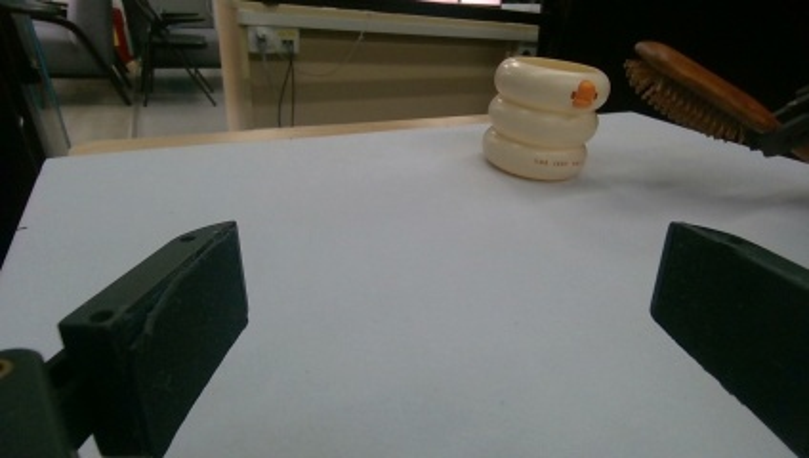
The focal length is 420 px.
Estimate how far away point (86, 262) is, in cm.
23.8
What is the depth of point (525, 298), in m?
0.244
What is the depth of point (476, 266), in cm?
26.8
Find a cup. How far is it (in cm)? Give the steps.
Position in the image: (542, 117)
Edge pixels: (488, 109), (595, 128)
Span in the image = sqrt((595 - 488)**2 + (128 - 109)**2) = 109 px
Physical span ~ 9.8 cm
Depth = focal length * physical span / span in the image = 420 * 9.8 / 109 = 37.8 cm
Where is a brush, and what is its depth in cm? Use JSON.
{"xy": [701, 92], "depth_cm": 35.0}
